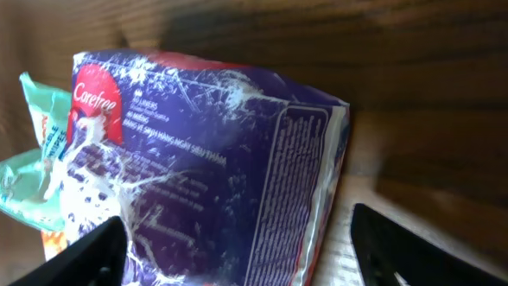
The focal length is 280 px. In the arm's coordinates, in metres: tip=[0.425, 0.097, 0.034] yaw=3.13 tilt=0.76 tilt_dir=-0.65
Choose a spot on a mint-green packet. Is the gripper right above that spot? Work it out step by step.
Mint-green packet: at (9, 183)
Going straight down, the gripper lands at: (229, 234)
Error right in the picture ≈ -0.179 m
Error up in the picture ≈ -0.002 m
Picture right, in the arm's axes = (cos(yaw), sin(yaw)) = (cos(3.13), sin(3.13)) = (-1.000, 0.012)
Picture up, in the arm's axes = (-sin(yaw), cos(yaw)) = (-0.012, -1.000)
Move = error right * picture right + error up * picture up = -0.179 * (-1.000, 0.012) + (-0.002) * (-0.012, -1.000) = (0.179, 0.000) m
New position = tip + move = (0.425, 0.097) + (0.179, 0.000) = (0.604, 0.097) m
Distance to move = sqrt(0.179^2 + 0.000^2) = 0.179 m
Lined up (within 0.02 m)? 0.179 >= 0.02, so no
